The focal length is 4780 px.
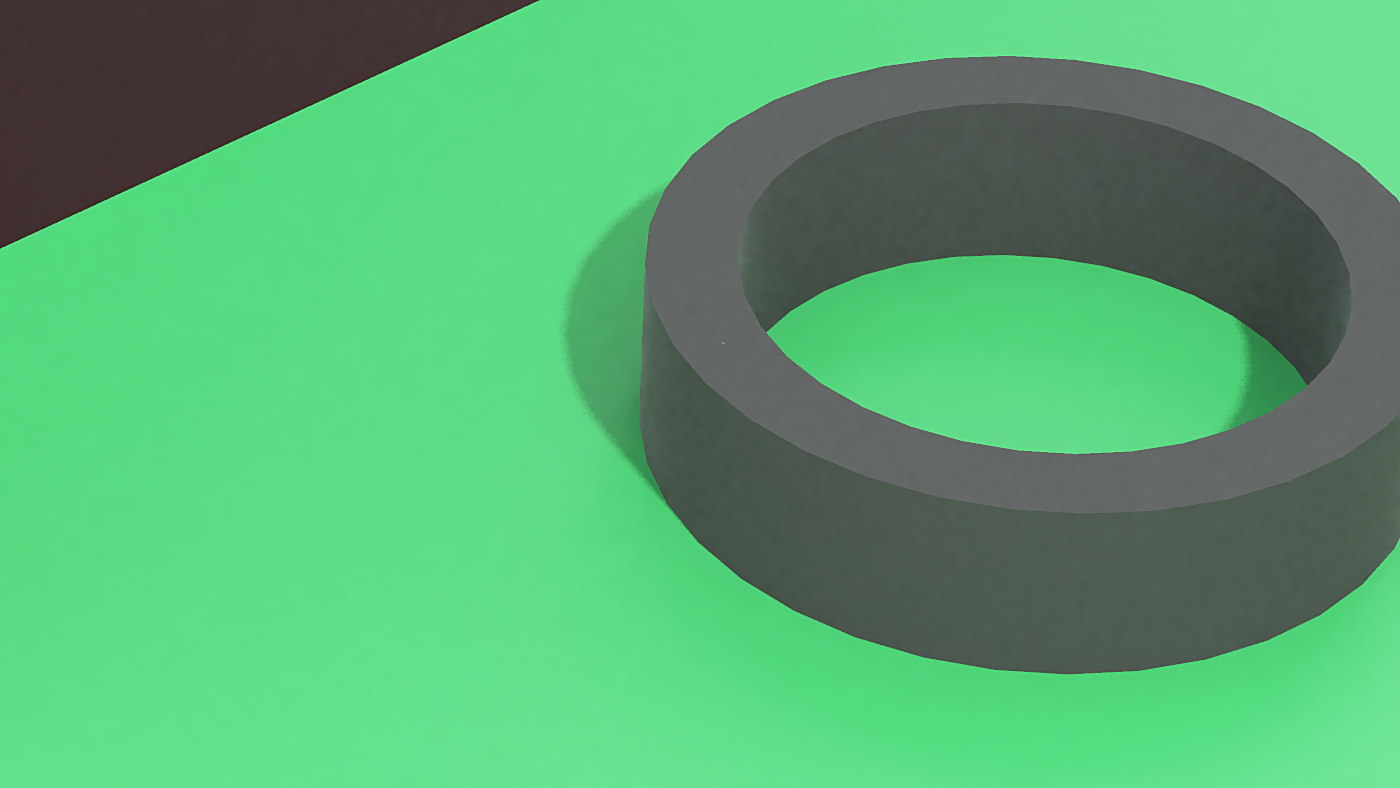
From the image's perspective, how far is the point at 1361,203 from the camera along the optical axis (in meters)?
0.605

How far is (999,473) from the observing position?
55.7cm

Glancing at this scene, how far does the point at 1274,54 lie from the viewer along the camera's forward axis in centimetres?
67.9

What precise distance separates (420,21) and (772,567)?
59.7 centimetres

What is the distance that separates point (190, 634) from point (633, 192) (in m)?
0.110

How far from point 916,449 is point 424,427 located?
0.237ft

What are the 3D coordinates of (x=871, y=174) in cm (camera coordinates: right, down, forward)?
(2.2, -2.9, 62.1)

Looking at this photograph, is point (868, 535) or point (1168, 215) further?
point (1168, 215)

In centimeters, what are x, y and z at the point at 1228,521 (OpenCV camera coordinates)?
(6.2, 1.5, 55.6)

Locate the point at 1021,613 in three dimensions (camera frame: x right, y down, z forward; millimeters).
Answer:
(38, 26, 560)

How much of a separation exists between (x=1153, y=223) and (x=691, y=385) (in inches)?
3.32

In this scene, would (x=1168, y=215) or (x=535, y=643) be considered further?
(x=1168, y=215)

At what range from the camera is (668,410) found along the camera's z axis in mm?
581

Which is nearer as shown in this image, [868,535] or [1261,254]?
[868,535]

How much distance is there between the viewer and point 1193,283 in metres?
0.629

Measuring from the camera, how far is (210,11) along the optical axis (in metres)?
1.100

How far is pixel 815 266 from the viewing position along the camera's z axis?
623mm

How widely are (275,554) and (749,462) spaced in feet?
0.195

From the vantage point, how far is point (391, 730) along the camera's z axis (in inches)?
21.74

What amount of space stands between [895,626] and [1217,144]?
8.9 cm

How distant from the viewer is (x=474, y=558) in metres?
0.579
